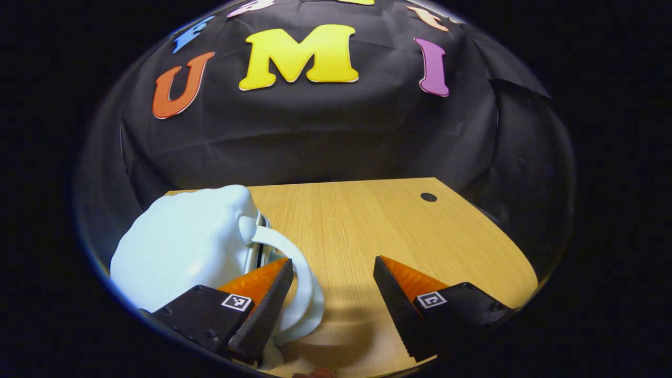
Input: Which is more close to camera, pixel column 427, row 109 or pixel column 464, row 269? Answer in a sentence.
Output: Pixel column 464, row 269 is nearer.
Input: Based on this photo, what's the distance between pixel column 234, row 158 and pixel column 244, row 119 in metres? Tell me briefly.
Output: About 0.140 m apart.
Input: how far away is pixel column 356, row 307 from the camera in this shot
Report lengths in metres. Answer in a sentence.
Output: The depth is 0.171 m.
